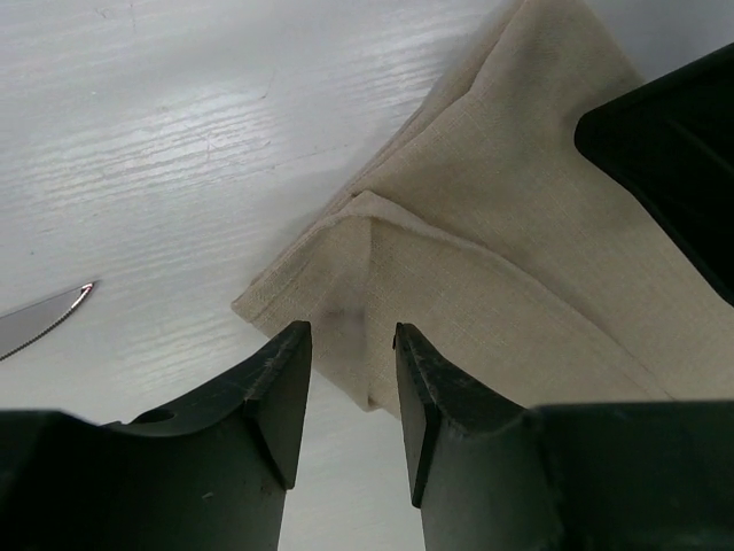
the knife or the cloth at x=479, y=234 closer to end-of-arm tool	The cloth
